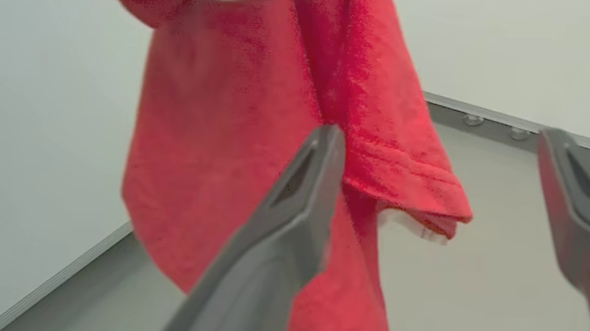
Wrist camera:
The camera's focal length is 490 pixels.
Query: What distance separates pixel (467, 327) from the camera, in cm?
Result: 62.8 cm.
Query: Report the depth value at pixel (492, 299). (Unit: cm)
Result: 64.9 cm.
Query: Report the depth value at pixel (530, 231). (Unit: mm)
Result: 725 mm.
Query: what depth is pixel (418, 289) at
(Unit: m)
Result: 0.695 m.
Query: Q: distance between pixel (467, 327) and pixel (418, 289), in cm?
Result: 9.2 cm.
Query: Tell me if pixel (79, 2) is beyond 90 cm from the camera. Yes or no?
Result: No.
